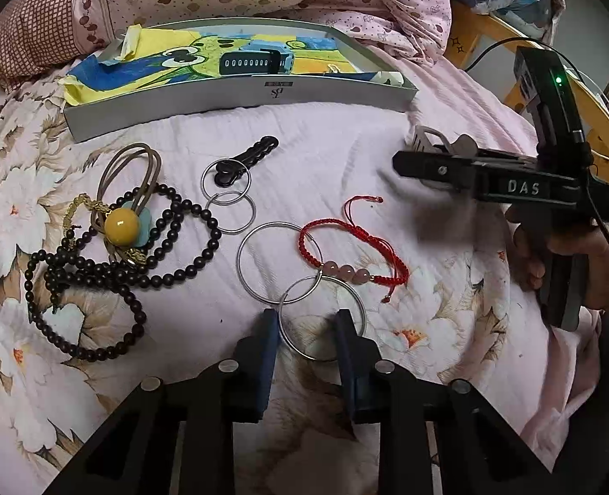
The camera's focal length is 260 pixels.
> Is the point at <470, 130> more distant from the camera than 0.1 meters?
Yes
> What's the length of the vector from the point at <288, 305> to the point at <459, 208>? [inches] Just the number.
6.2
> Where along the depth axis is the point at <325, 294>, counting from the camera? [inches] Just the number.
4.9
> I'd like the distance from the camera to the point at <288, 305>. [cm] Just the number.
11.8
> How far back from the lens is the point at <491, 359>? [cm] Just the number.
10.5
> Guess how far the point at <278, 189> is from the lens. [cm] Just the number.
15.2
